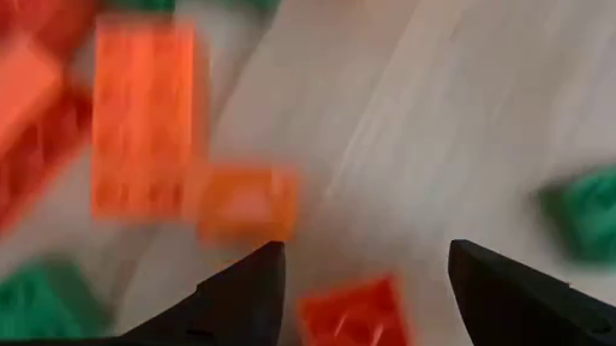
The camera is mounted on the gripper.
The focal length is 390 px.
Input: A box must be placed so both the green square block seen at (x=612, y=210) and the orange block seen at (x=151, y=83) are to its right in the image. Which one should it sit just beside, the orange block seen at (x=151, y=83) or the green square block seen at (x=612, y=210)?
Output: The orange block
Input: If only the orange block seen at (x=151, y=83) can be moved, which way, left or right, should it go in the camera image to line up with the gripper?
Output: Right
